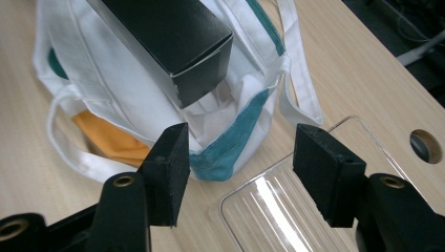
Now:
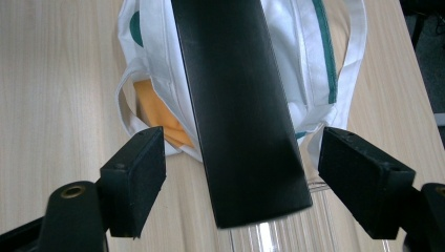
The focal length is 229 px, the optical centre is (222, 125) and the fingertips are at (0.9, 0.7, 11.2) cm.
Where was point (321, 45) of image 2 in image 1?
[248, 6]
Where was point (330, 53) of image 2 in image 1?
[259, 9]
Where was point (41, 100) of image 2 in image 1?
out of view
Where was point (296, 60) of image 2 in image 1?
[231, 30]
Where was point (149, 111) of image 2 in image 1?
[100, 141]
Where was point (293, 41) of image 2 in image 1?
[220, 15]
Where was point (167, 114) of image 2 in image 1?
[120, 137]
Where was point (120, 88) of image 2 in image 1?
[51, 123]
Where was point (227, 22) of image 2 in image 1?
out of view
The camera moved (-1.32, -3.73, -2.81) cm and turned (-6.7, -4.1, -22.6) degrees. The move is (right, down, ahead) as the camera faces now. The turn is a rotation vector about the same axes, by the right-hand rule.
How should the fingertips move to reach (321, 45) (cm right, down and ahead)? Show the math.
Match in image 1: (248, 6)
Lens distortion: small
With the camera's turn undone = (248, 6) rotated by (6.7, 4.1, 22.6) degrees = (320, -8)
Disparity in y = -8 - 45 = -53 px
Pixels from centre = -8 - 125 = -133 px
Depth = (focal length * move down - pixels from centre * move ahead) / disparity = (229 * (-3.73) - (-133) * (-2.81)) / (-53) = (-854.17 - 373.73) / (-53) = -1227.9 / (-53) = 23.2 cm
Right of the camera ≈ 10.2 cm
Down from the camera ≈ -8.2 cm
From the fingertips = (right, down, depth) - fingertips = (10.2, -8.2, 23.2) - (0.9, 0.7, 11.2) = (9.3, -8.9, 12.0) cm
Would the fingertips close on that exact spot? no
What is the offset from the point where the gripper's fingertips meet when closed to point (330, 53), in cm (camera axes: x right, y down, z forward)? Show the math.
Match in image 1: (259, 9)
Lens distortion: small
With the camera's turn undone = (259, 9) rotated by (6.7, 4.1, 22.6) degrees = (330, 0)
Disparity in y = 0 - 53 = -53 px
Pixels from centre = 0 - 125 = -125 px
Depth = (focal length * move down - pixels from centre * move ahead) / disparity = (229 * (-3.73) - (-125) * (-2.81)) / (-53) = (-854.17 - 351.25) / (-53) = -1205.42 / (-53) = 22.7 cm
Right of the camera = (x - centre x) * depth / focal length = (330 - 222) * 22.7 / 229 = 10.7 cm
Down from the camera = (y - centre y) * depth / focal length = (53 - 125) * 22.7 / 229 = -7.1 cm
From the fingertips = (right, down, depth) - fingertips = (10.7, -7.1, 22.7) - (0.9, 0.7, 11.2) = (9.8, -7.8, 11.5) cm
Would the fingertips close on that exact spot? no
